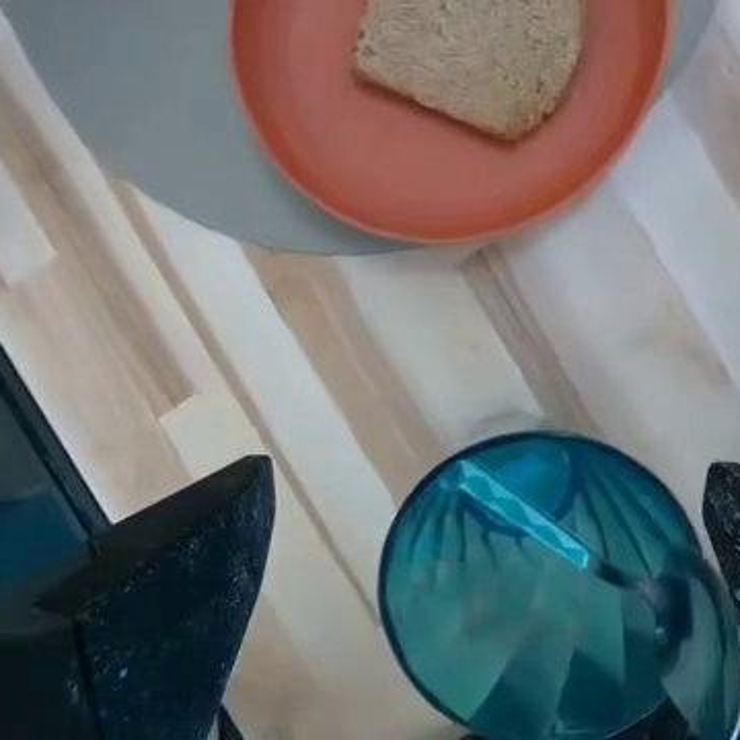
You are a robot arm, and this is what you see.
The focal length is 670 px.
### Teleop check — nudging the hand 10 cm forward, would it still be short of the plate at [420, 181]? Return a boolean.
True

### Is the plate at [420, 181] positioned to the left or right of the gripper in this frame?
Left

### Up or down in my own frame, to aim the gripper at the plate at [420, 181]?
Up

